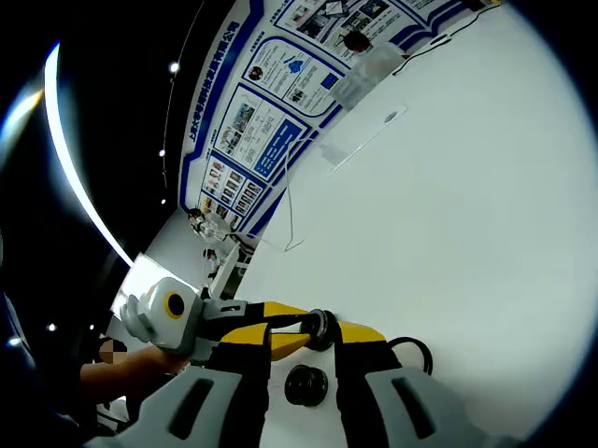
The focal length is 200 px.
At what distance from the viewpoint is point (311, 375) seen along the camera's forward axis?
0.14 meters

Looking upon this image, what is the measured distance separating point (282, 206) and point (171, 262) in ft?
12.74

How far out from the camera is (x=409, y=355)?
9.7 cm

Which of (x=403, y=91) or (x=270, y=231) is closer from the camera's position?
(x=403, y=91)

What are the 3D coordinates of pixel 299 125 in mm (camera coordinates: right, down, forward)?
(-39, -1254, 2104)

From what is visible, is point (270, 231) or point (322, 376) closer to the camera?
point (322, 376)

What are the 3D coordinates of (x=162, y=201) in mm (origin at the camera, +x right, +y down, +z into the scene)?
(-2874, -613, 3257)

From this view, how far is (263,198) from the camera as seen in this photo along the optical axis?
3.23m

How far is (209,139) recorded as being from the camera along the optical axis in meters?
2.49

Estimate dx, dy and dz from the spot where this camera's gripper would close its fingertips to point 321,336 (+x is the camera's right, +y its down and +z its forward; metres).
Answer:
(0.014, 0.035, 0.037)

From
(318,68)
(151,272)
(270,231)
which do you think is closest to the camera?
(270,231)

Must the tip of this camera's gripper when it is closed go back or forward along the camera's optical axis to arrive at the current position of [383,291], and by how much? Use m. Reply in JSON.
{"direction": "forward", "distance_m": 0.028}

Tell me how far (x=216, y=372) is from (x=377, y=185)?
0.911 ft

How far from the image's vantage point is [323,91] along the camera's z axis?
1.71 metres

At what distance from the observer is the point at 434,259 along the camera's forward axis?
124 millimetres

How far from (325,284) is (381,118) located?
0.41m

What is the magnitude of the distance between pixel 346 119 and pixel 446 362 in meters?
0.97

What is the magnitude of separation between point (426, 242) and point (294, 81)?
223.6 centimetres

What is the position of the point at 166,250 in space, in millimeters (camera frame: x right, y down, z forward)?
(-2961, 426, 3548)

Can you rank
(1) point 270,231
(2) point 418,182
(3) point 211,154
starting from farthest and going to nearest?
(3) point 211,154, (1) point 270,231, (2) point 418,182

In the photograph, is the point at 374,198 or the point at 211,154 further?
the point at 211,154

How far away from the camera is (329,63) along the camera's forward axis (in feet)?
4.69

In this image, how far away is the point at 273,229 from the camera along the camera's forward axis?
0.75m

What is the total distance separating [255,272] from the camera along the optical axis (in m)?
0.61

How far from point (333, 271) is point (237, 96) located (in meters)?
2.52

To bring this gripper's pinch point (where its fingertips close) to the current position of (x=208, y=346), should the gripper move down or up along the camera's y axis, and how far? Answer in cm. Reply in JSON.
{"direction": "down", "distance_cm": 5.8}

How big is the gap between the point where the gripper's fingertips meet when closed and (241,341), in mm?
59
